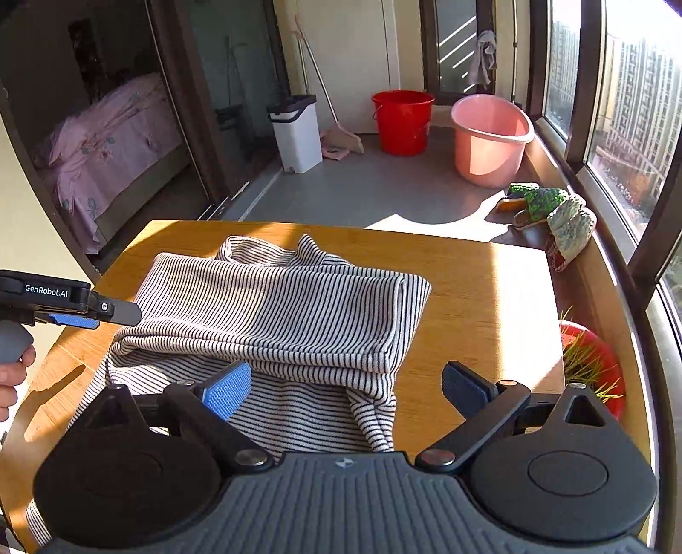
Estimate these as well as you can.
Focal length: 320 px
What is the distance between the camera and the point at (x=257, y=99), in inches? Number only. 65.0
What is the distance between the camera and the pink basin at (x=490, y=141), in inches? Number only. 44.4
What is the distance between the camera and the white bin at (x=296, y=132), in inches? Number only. 55.0
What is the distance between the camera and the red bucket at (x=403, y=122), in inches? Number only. 56.5
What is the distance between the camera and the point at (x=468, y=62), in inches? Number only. 54.8
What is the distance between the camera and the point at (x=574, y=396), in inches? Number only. 2.7
